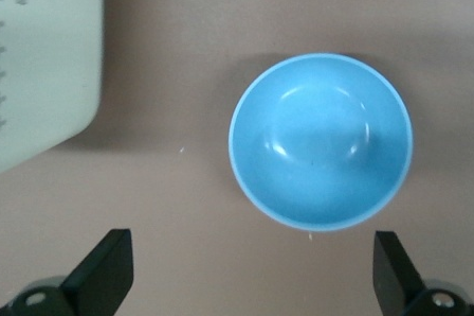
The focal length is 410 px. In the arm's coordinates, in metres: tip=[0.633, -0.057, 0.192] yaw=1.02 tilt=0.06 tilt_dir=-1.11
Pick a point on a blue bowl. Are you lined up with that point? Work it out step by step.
Blue bowl: pixel (321, 142)
Where the gripper would land: (272, 147)
Offset right in the picture ≈ 0.040 m
Offset up in the picture ≈ 0.002 m
Picture right, in the arm's axes = (cos(yaw), sin(yaw)) = (cos(1.02), sin(1.02)) = (0.523, 0.852)
Picture up, in the arm's axes = (-sin(yaw), cos(yaw)) = (-0.852, 0.523)
Move = offset right · picture right + offset up · picture up = 0.040 · (0.523, 0.852) + 0.002 · (-0.852, 0.523) = (0.019, 0.035) m
New position = tip + move = (0.633, -0.057) + (0.019, 0.035) = (0.652, -0.022) m
Length of the move = √(0.019² + 0.035²) = 0.040 m
Lined up (within 0.02 m)? 0.040 ≥ 0.02, so no
